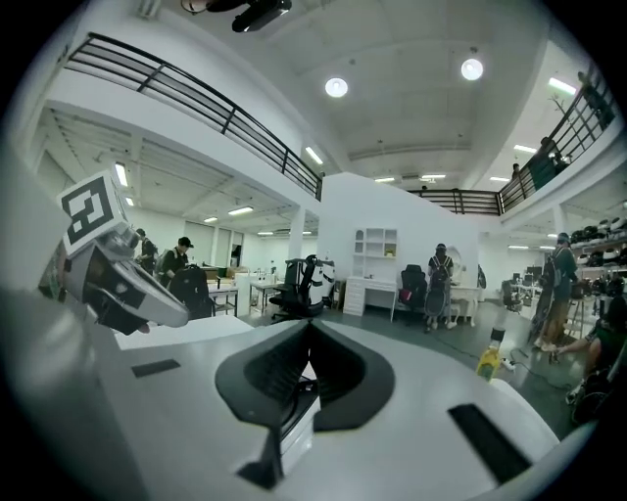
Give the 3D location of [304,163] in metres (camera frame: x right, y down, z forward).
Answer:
(-0.282, -2.350, 3.713)

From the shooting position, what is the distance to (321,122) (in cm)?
397.2

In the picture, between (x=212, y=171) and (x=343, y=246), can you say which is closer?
(x=212, y=171)

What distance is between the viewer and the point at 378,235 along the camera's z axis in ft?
10.320

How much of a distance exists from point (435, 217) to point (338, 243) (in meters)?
2.336

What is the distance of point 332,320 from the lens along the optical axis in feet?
8.227

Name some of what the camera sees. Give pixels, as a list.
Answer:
- yellow bottle [488,362]

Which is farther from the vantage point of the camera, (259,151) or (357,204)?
(357,204)

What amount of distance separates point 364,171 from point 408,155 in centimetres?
231.8

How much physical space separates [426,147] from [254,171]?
6.441 meters

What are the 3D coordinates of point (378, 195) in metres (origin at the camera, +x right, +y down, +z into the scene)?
(1.546, -1.310, 3.279)

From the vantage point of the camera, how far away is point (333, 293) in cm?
313.2

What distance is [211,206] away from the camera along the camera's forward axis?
4.309 m

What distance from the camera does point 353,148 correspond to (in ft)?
18.137

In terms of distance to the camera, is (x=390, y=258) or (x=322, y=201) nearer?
(x=390, y=258)

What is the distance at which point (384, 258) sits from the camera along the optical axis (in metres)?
3.084

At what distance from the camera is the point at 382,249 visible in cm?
307.0

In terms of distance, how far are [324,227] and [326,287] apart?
1.597 metres
